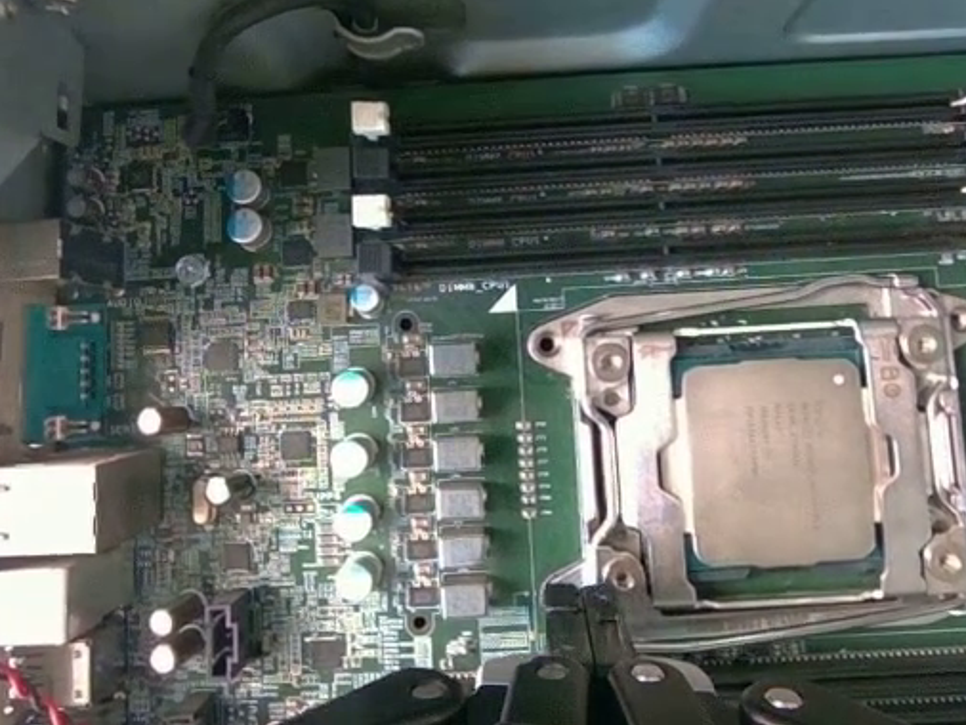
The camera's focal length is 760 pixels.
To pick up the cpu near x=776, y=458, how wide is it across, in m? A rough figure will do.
0.04m
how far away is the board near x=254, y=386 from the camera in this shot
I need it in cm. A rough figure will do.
17cm
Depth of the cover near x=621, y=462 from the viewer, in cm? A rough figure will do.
16cm
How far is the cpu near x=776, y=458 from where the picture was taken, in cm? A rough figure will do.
16cm
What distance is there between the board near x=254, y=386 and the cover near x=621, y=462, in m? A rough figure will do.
0.08m
